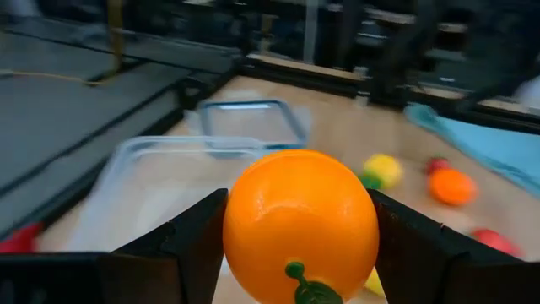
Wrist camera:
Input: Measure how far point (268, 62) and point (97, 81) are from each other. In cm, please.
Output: About 240.0 cm.
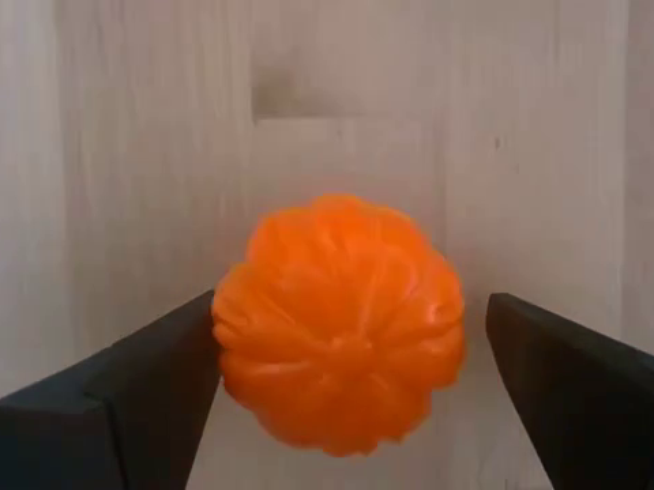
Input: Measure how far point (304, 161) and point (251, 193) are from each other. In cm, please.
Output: About 1.5 cm.
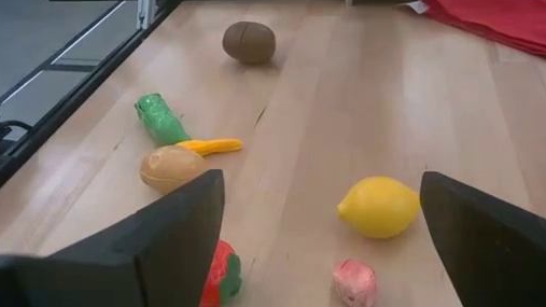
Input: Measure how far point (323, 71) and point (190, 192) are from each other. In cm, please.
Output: About 35.1 cm.
